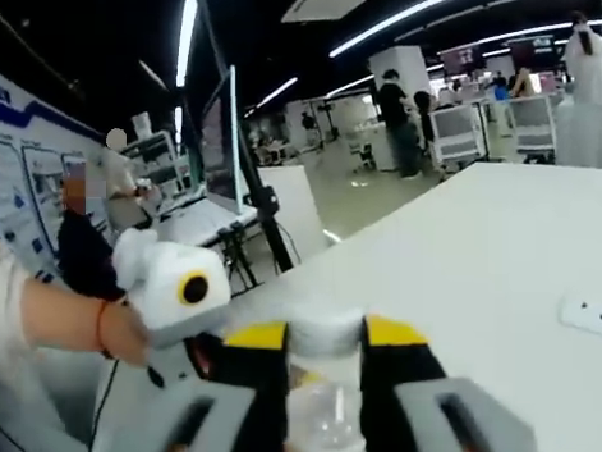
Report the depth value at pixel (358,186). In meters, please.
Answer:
3.77m
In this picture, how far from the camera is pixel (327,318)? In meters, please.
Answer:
0.11m
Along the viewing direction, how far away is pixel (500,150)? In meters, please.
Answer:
2.95m
